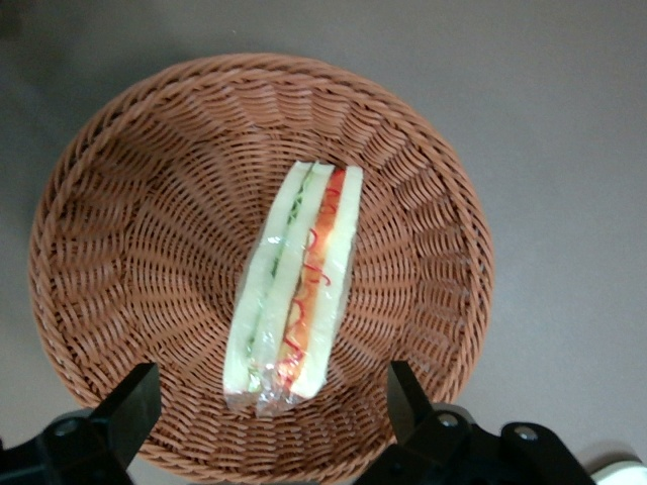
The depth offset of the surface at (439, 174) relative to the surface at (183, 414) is -5 cm.
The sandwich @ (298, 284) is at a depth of 21 cm.
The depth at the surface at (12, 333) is 30 cm.
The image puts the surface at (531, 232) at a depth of 31 cm.
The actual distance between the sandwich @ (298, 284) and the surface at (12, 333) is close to 25 cm.
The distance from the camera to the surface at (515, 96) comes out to 28 cm.
